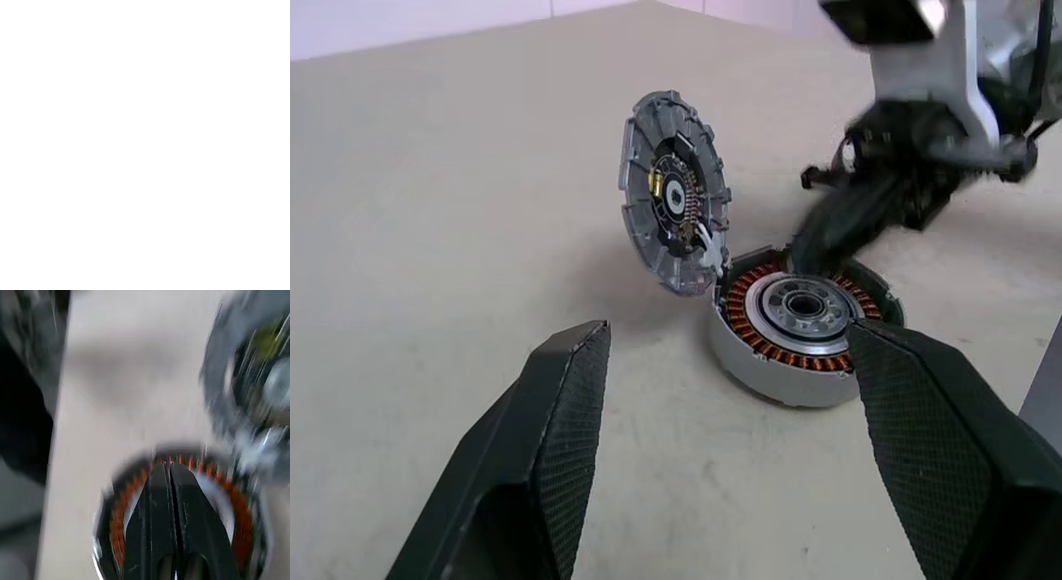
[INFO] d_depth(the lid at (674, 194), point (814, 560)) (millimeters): 38
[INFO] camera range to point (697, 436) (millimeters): 175
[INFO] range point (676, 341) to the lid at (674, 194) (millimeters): 66
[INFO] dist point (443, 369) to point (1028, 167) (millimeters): 252
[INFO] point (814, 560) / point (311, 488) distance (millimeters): 164
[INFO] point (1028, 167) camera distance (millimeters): 188
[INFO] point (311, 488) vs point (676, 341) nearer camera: point (311, 488)
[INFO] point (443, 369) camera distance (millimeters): 192
